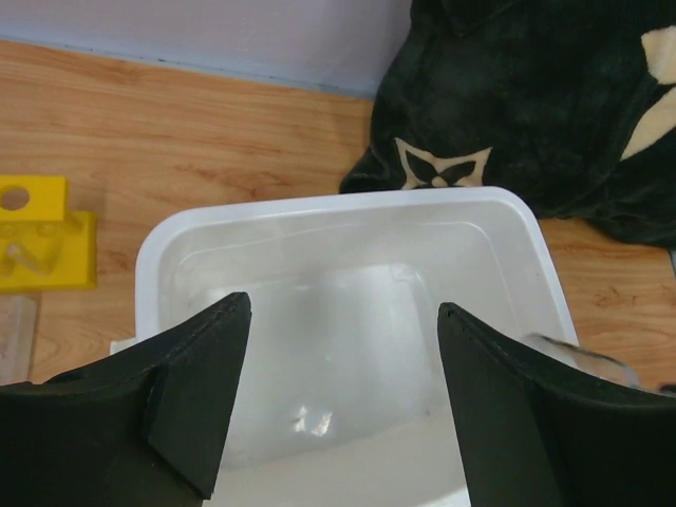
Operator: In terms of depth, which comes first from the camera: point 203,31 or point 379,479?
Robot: Point 379,479
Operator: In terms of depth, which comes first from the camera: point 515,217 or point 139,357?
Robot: Point 139,357
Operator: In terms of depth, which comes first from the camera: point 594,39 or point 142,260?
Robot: Point 142,260
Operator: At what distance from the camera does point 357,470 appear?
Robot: Around 0.366 m
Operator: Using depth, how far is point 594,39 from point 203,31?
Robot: Around 0.397 m
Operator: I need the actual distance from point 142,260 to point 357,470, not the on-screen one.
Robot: Around 0.258 m
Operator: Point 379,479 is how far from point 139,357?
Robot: Around 0.300 m
